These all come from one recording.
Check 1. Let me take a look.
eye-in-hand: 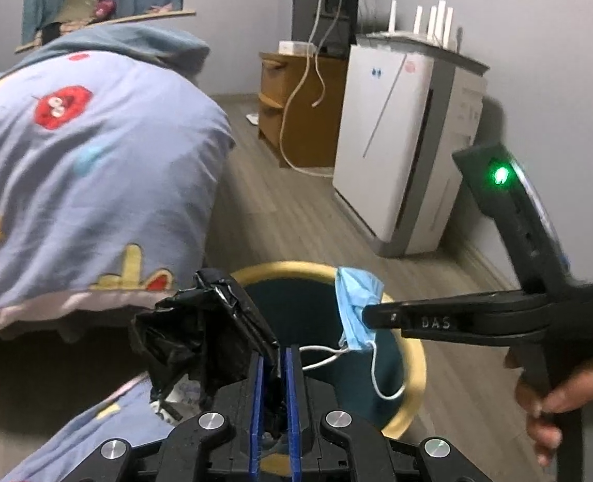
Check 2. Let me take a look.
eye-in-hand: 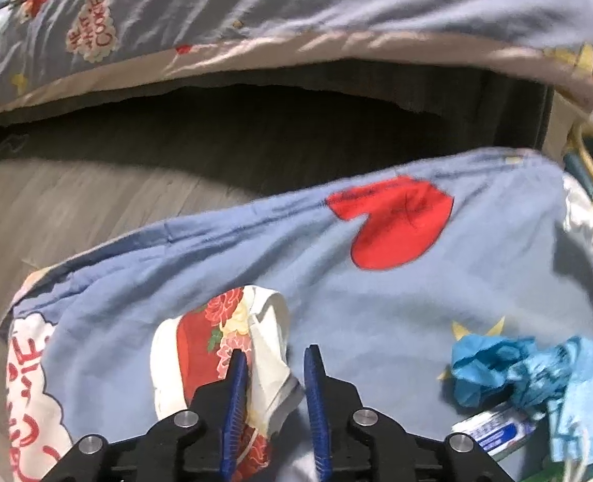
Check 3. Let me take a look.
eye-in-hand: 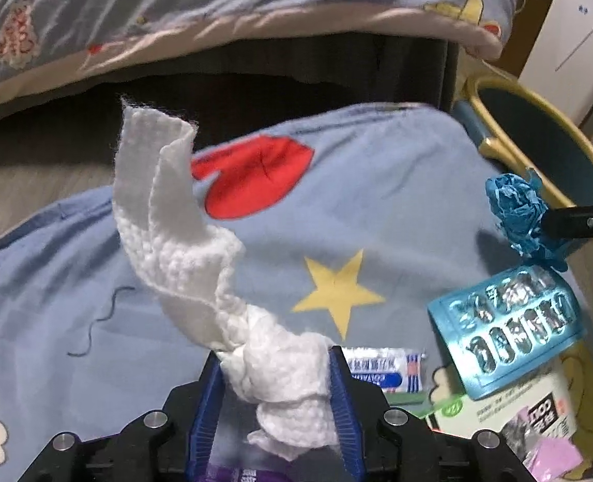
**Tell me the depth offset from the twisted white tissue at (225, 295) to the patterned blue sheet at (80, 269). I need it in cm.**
About 7.4 centimetres

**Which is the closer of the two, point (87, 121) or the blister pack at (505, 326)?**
The blister pack at (505, 326)

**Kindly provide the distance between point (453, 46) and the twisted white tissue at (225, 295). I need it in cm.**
About 50.7 centimetres

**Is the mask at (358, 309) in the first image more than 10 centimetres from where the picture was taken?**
Yes

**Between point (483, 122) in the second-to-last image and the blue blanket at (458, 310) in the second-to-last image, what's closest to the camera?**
The blue blanket at (458, 310) in the second-to-last image

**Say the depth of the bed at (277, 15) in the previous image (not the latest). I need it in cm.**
About 35.0 centimetres

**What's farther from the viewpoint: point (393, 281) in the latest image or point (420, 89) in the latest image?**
Point (420, 89) in the latest image

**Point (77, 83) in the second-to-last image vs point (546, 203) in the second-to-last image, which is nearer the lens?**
Point (546, 203) in the second-to-last image

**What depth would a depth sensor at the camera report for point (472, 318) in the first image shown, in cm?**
About 12.7 centimetres

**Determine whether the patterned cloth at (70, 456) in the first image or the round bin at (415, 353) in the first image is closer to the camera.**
The patterned cloth

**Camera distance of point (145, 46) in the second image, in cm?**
About 42.5 centimetres

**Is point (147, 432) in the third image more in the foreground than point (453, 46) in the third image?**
Yes

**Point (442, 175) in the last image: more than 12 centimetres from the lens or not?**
Yes

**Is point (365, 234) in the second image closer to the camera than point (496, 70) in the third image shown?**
Yes

